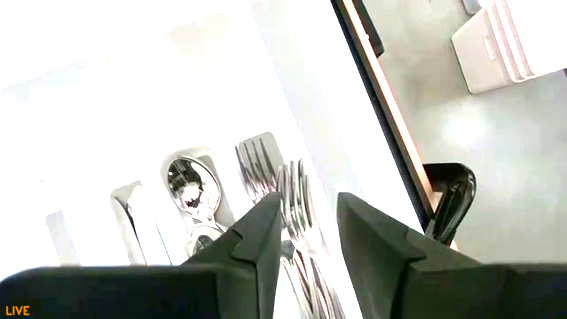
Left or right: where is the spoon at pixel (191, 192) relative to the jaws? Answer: I'm going with left.
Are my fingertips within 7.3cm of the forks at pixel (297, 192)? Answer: Nope
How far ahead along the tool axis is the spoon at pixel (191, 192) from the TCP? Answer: I'd say 11.0cm.
